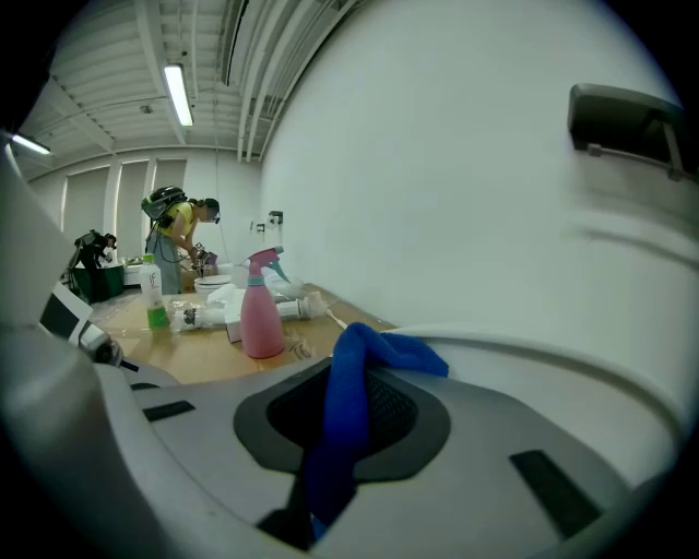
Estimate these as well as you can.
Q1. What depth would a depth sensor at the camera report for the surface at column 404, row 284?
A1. Around 39.0 centimetres

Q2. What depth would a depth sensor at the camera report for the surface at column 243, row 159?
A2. Around 276.7 centimetres

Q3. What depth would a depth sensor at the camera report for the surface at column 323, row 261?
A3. Around 73.9 centimetres

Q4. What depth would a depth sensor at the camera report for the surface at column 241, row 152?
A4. Around 245.9 centimetres

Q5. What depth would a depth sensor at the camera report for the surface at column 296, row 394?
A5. Around 6.3 centimetres

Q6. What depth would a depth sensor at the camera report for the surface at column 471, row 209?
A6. Around 25.1 centimetres

